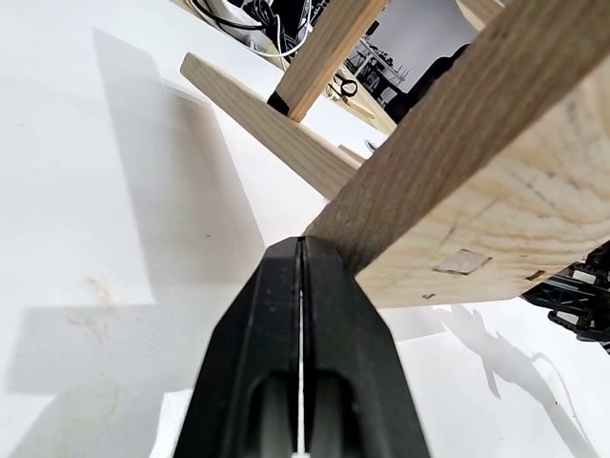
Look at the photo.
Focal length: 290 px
Let me check the distance from the crossbar seen at (262, 118) to the surface at (465, 139).

0.128 meters

Not the pixel distance, the real one: how far is the surface at (97, 184) from the surface at (578, 299)?

0.355 meters

I need the actual distance from the surface at (132, 88) to the surface at (250, 43), not the on-screen one.

0.330 meters

What distance separates the surface at (339, 48) from the surface at (515, 440)?

0.311 meters

Depth reading at the surface at (132, 88)?

0.198 meters

What is the distance between the camera and the crossbar seen at (262, 118)?

0.169 meters

Tell me how far into the scene the surface at (339, 48) sits, measured from the camera.

0.152 meters

